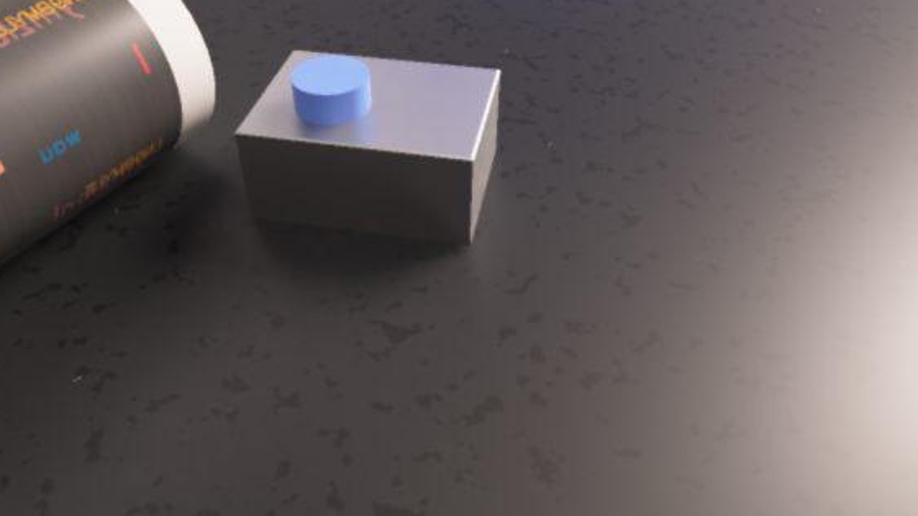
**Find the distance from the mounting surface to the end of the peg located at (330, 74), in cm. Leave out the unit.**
1.0

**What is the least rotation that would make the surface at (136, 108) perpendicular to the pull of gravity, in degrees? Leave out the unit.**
85

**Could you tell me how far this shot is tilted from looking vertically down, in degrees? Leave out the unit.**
48

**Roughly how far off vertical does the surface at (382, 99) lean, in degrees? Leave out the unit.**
90

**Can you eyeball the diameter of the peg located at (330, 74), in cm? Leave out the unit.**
2.4

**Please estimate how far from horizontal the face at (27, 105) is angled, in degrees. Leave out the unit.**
61

